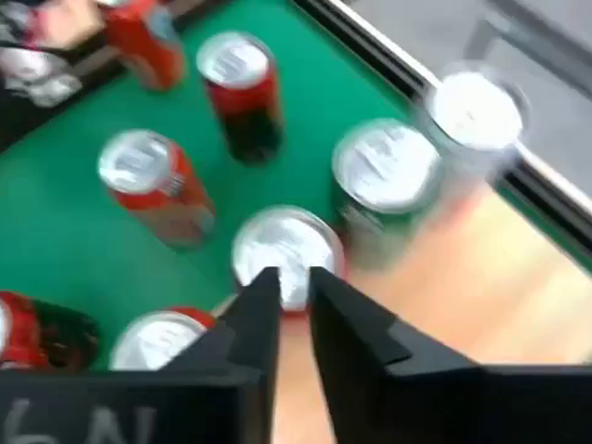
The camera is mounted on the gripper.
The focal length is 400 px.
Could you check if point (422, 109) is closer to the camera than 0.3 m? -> Yep.
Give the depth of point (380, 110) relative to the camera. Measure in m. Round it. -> 0.44
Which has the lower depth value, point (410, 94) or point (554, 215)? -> point (554, 215)
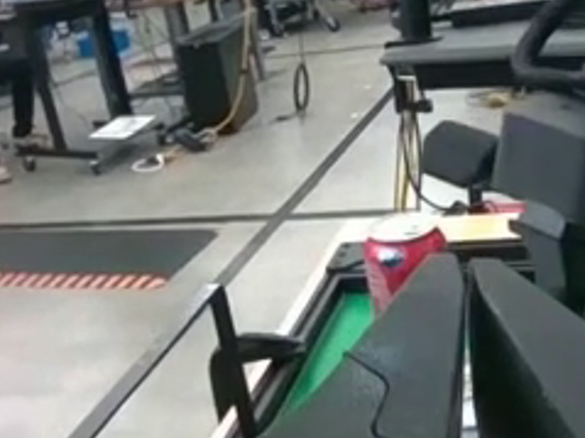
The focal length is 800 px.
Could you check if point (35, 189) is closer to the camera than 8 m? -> Yep.
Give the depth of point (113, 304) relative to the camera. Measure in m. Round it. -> 2.92
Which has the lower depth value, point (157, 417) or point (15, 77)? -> point (157, 417)
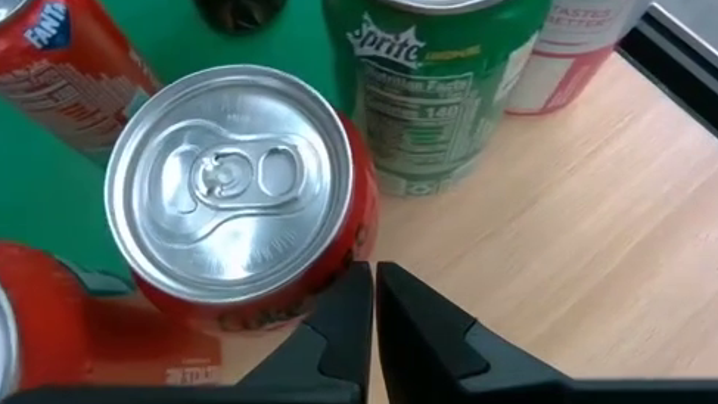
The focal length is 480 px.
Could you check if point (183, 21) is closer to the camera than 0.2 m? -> Nope.
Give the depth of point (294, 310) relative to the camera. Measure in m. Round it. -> 0.11
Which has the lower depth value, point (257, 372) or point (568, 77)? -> point (257, 372)
